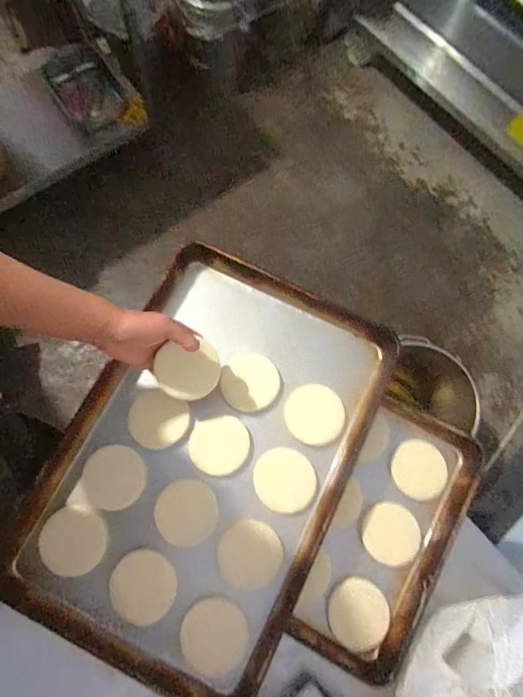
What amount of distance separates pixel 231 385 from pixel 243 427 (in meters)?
0.073

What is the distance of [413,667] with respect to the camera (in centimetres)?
52.0

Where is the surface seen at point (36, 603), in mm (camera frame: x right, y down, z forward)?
(-312, 355, 474)

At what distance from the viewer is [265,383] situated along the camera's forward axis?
622mm

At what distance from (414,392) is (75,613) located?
633mm

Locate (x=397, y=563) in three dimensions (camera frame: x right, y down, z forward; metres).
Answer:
(0.214, 0.341, 0.564)

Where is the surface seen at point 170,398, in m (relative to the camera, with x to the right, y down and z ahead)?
(-0.147, 0.083, 0.588)

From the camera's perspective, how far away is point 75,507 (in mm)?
533

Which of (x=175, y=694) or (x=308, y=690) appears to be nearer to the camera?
(x=175, y=694)

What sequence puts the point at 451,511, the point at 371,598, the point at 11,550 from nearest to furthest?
the point at 11,550, the point at 371,598, the point at 451,511

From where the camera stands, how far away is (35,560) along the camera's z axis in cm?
49.7

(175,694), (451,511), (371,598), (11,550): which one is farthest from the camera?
(451,511)

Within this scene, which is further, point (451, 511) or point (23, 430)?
point (451, 511)

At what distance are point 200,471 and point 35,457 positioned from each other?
0.801 ft

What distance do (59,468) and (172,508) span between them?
18.4 centimetres

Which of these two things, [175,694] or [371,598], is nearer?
[175,694]

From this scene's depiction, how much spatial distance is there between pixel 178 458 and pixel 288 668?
0.373 metres

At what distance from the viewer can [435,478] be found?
628 mm

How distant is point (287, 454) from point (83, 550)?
1.100 ft

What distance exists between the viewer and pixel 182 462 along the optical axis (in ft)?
1.864

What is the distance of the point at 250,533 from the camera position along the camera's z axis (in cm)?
53.5

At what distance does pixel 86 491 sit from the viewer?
543 mm

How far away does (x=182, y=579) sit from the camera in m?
0.515
